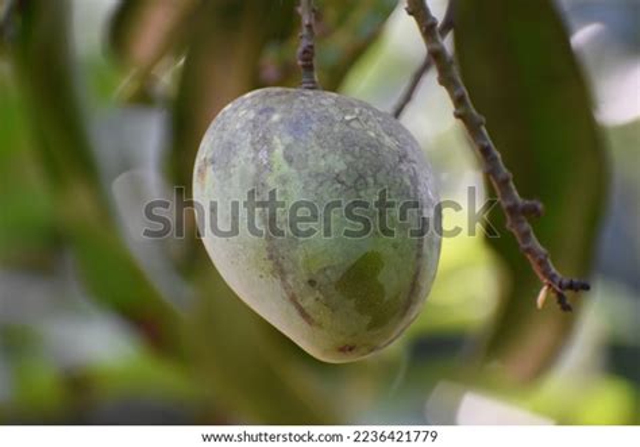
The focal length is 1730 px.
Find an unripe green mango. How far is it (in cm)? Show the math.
Location: (320, 174)
Endpoints: (250, 93), (390, 342)
Apparent size = √((390 - 250)² + (342 - 93)²) = 286 px
Real size ≈ 9.7 cm
Distance from the camera = focal length × real size / apparent size = 1730 × 9.7 / 286 = 58.7 cm
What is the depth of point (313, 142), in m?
0.586
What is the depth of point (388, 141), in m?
0.598
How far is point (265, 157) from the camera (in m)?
0.586
